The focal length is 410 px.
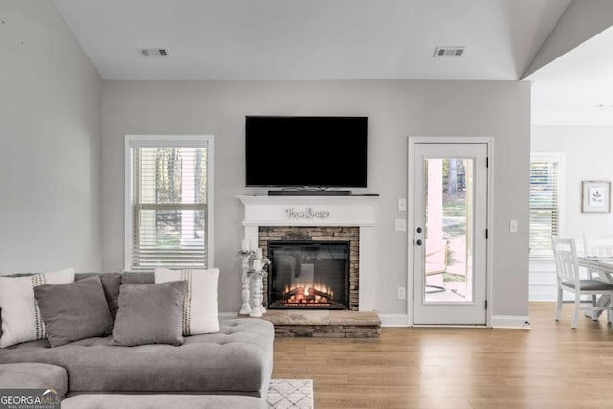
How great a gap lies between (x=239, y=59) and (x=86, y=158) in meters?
1.89

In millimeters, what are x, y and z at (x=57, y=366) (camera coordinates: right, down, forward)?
(-1403, 913, 2332)

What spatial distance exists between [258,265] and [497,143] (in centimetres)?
291

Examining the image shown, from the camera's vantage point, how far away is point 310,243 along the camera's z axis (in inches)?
181

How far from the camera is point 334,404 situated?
2736 mm

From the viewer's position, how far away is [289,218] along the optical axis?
4508 mm

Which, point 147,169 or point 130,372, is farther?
point 147,169

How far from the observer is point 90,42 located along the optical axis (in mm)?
4113

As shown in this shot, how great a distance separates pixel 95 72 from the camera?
4.45 meters

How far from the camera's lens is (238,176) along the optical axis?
180 inches

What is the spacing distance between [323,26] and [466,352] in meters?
3.28

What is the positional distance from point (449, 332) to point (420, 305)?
0.41 metres

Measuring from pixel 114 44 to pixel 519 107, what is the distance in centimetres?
429

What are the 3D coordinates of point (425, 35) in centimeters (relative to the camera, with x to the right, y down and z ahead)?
(114, -162, 396)

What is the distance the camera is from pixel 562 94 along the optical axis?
15.8 ft

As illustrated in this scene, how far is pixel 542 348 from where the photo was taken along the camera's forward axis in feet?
12.8

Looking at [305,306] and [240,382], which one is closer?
[240,382]

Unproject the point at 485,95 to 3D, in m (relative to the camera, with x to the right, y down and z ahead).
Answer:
(1.96, -1.20, 4.52)

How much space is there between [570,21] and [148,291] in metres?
4.06

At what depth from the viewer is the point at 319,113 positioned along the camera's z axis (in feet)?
15.0
